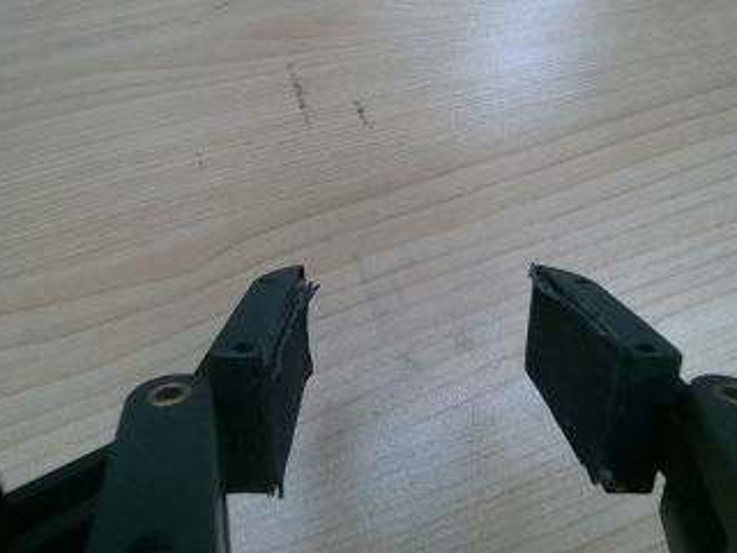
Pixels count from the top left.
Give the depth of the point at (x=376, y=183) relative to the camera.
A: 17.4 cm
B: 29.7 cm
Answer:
A
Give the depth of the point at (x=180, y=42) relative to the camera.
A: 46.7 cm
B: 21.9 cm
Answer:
B
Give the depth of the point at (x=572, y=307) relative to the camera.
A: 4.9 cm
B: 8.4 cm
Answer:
B
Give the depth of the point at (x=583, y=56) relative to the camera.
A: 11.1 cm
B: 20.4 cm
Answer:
B
